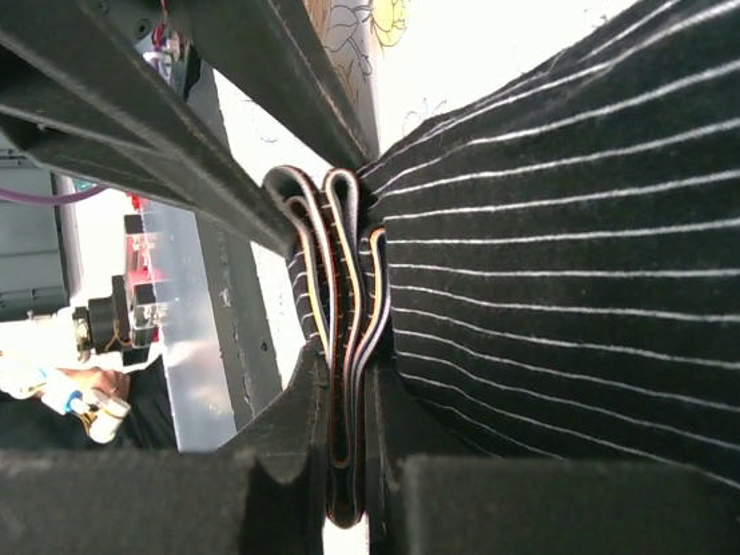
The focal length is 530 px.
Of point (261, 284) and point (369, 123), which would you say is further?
point (261, 284)

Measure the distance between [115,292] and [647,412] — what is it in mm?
1034

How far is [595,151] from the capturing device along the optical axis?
8.2 cm

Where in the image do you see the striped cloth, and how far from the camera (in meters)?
[571,272], 0.088 meters

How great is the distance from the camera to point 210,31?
0.13 metres

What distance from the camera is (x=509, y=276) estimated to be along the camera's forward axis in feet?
0.33

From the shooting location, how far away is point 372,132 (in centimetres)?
14.7

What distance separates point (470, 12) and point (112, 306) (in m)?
1.01

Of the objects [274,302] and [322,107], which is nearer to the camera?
[322,107]

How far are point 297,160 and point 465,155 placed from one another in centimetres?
10.5

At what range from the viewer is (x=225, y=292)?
12.74 inches

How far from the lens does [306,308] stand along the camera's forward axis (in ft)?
0.46

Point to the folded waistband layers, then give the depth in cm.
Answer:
[346,299], 12.8 cm

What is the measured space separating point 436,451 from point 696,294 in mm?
43

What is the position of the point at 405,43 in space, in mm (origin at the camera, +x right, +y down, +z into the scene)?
(8, -57, 129)

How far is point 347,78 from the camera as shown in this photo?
6.12 inches

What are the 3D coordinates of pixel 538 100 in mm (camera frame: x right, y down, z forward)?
(29, -30, 91)

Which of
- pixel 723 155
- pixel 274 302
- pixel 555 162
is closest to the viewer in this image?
pixel 723 155

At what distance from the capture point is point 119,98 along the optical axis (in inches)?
4.12
